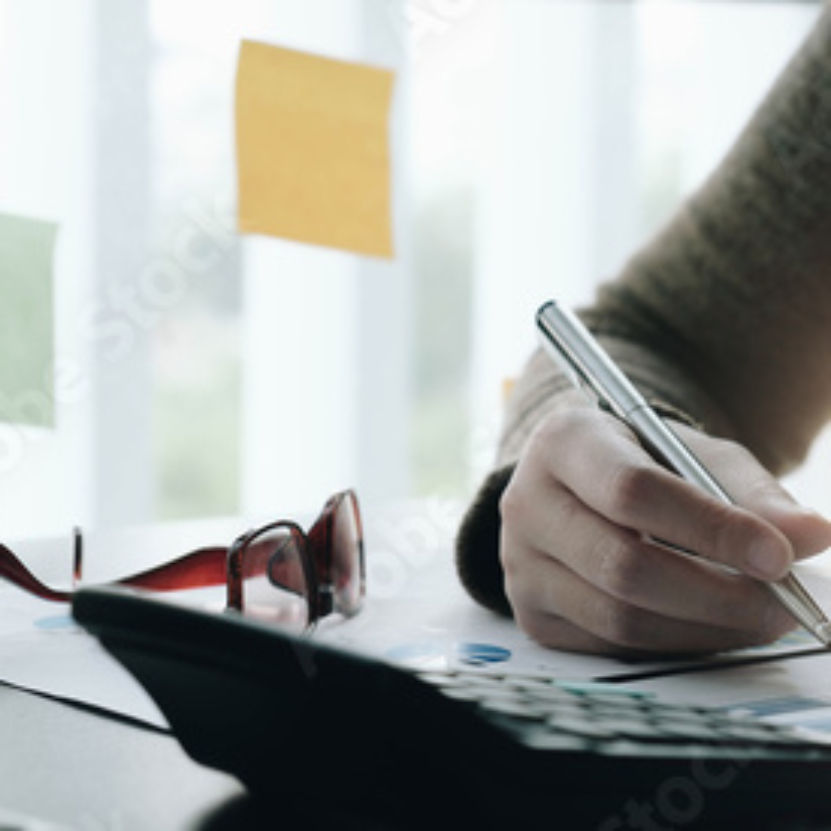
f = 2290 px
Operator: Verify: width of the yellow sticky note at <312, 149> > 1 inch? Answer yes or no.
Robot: yes
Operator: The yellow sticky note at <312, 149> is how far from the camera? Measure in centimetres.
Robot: around 86.5 centimetres
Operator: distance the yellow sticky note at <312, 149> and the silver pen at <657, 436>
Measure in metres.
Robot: around 0.247 metres
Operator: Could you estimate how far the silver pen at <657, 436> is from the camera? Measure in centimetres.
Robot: around 67.4 centimetres
